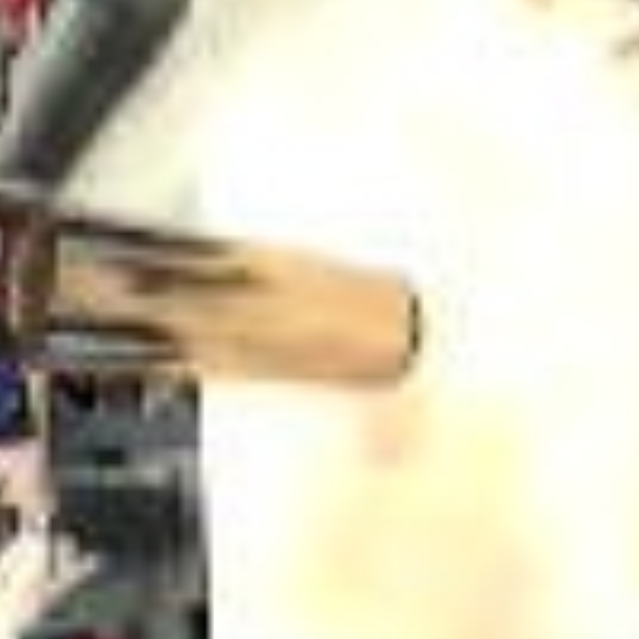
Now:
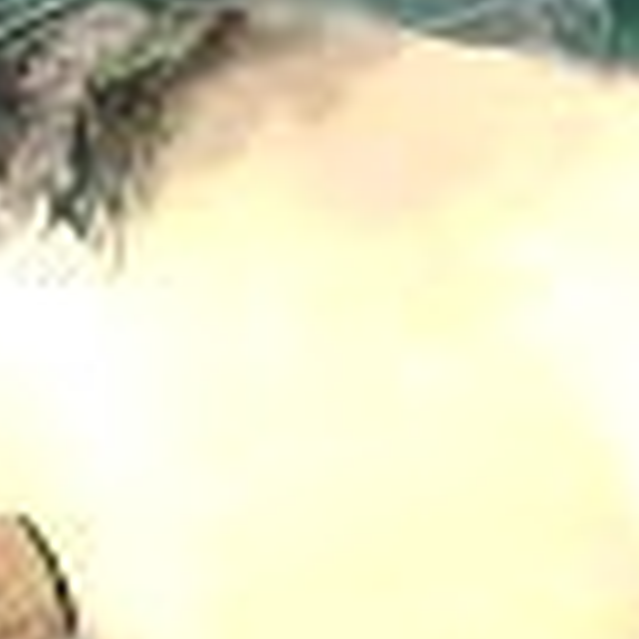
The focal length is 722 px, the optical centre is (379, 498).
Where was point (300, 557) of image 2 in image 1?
out of view
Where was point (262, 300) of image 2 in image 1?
out of view
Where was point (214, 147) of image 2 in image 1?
out of view
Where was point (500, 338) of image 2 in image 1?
out of view
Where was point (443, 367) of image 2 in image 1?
out of view
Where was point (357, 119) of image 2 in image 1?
out of view
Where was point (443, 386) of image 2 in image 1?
out of view
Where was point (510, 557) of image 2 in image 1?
out of view
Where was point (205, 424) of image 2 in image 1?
out of view
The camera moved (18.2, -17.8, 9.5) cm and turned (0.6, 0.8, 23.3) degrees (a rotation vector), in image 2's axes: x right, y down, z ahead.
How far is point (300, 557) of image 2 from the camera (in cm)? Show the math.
Same point in image 1: out of view, so can't triangulate
Depth by eye ≈ 24.9 cm
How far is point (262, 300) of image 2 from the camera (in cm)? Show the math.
Same point in image 1: out of view, so can't triangulate
Depth by eye ≈ 21.8 cm
